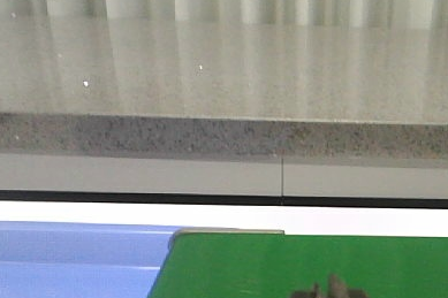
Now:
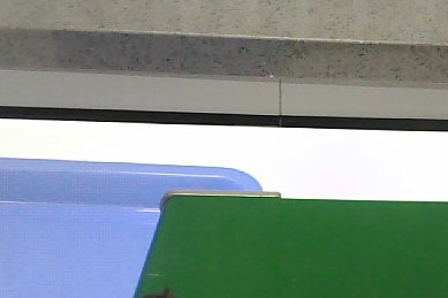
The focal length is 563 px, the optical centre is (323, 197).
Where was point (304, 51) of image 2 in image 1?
[305, 131]
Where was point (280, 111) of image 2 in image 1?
[282, 192]
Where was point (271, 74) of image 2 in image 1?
[274, 153]
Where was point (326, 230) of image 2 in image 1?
[330, 258]
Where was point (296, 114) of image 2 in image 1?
[297, 195]
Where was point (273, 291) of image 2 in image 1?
out of view
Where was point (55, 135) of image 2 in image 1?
[67, 213]
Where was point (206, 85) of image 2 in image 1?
[213, 167]
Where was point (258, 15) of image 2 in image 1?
[263, 106]
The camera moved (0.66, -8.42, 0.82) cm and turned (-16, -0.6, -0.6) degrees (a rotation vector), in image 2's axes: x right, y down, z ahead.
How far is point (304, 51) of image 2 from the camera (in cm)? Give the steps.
Match in image 1: (305, 131)
Lens distortion: small
Corrected for the turn = (305, 131) rotated by (16, 0.6, 0.6) degrees = (311, -38)
Disparity in y = -38 - 51 = -89 px
Pixels from centre = -38 - 197 = -235 px
Depth = (focal length × move down - pixels from centre × move ahead) / disparity = (563 × (-8.42) - (-235) × 0.82) / (-89) = (-4740.46 - (-192.7)) / (-89) = -4547.76 / (-89) = 51.1 cm
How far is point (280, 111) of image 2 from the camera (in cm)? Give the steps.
Match in image 1: (282, 192)
Lens distortion: small
Corrected for the turn = (282, 192) rotated by (16, 0.6, 0.6) degrees = (287, 30)
Disparity in y = 30 - 111 = -81 px
Pixels from centre = 30 - 197 = -167 px
Depth = (focal length × move down - pixels from centre × move ahead) / disparity = (563 × (-8.42) - (-167) × 0.82) / (-81) = (-4740.46 - (-136.94)) / (-81) = -4603.52 / (-81) = 56.8 cm
